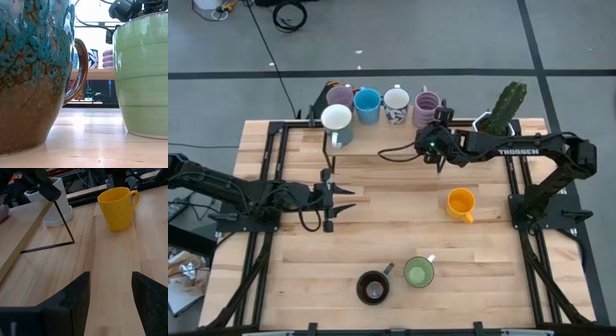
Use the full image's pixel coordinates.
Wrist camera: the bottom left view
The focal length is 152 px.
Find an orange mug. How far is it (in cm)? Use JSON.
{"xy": [117, 207], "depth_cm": 38.2}
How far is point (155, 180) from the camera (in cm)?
57.4
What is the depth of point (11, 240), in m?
0.262
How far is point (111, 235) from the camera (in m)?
0.438
